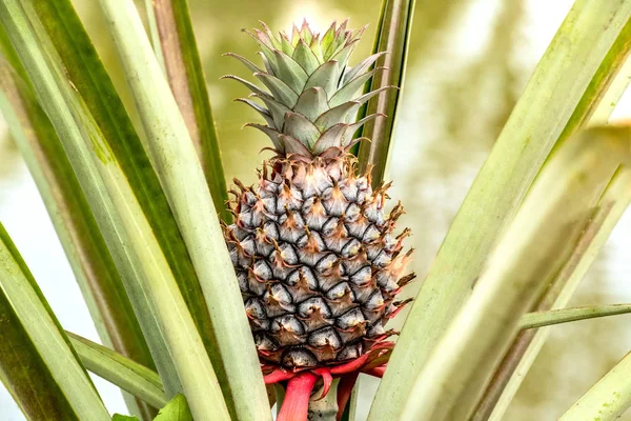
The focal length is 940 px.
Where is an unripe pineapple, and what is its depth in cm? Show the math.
Pixel: (313, 208)
Edge pixels: (304, 25), (320, 363)
Apparent span = sqrt((320 - 304)**2 + (363 - 25)**2) = 338 px
True span ~ 24.0 cm
Distance = focal length * true span / apparent span = 940 * 24.0 / 338 = 66.7 cm
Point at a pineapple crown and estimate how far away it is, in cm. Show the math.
Pixel: (310, 89)
Edge pixels: (302, 24), (323, 157)
Apparent span = sqrt((323 - 302)**2 + (157 - 24)**2) = 135 px
True span ~ 9.9 cm
Distance = focal length * true span / apparent span = 940 * 9.9 / 135 = 68.9 cm
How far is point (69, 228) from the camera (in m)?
0.748
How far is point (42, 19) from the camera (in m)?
0.537
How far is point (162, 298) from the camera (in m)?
0.522
